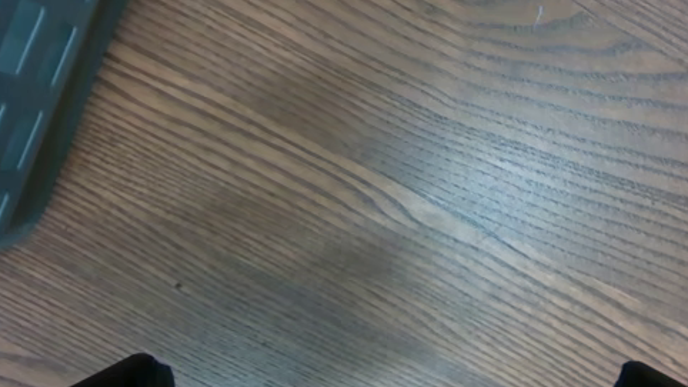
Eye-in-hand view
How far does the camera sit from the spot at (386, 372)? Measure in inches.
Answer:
Roughly 9.4 inches.
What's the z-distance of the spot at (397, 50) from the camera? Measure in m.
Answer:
Somewhere near 0.237 metres.
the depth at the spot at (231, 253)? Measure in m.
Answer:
Estimated at 0.242 metres.
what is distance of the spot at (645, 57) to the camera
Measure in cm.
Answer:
23.0 centimetres.
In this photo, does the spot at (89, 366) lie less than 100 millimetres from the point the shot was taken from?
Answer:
no
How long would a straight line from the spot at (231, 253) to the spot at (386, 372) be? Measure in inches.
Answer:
Roughly 4.0 inches.
